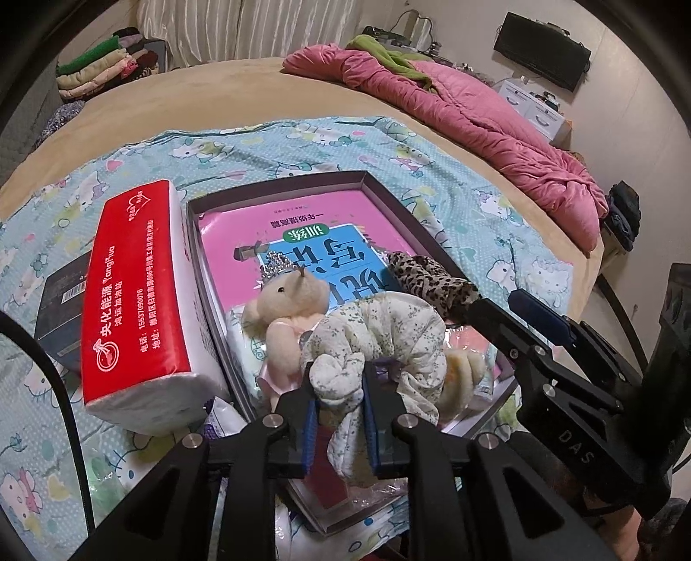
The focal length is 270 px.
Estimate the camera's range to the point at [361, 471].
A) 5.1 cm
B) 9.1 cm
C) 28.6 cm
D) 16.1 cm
B
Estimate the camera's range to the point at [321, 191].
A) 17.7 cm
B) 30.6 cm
B
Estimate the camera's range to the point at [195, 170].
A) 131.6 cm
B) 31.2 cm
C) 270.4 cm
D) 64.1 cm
B
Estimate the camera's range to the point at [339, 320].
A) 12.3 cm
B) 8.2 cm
A
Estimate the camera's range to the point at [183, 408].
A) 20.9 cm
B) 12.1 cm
B
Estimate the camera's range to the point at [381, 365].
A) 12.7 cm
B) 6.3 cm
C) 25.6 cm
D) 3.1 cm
A
